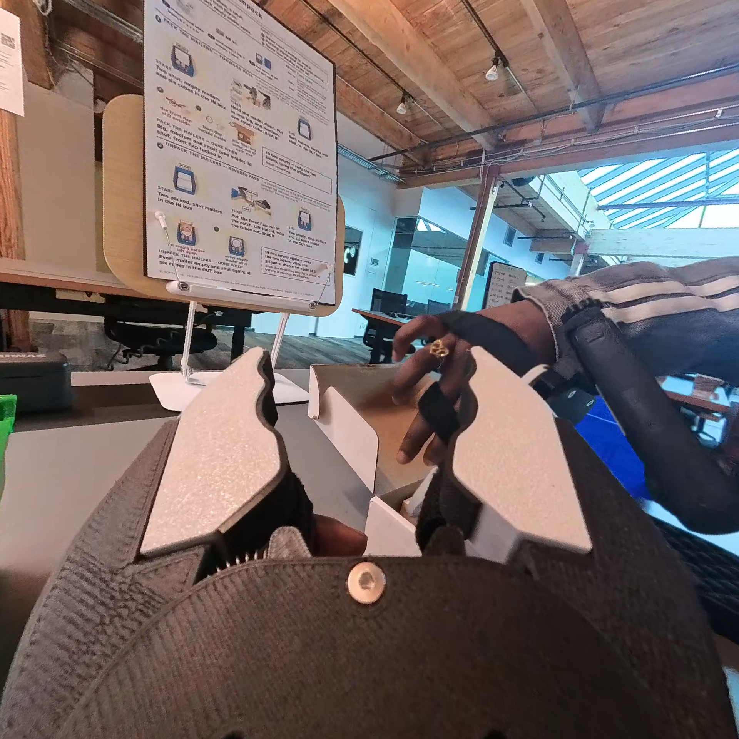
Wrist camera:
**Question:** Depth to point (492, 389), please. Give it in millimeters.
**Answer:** 97 mm

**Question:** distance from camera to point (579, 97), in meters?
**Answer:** 3.121 m

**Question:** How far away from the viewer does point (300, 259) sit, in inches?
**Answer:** 20.5 in

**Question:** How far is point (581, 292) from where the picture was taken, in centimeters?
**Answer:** 23.0 cm

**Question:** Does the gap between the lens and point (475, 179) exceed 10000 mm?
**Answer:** no

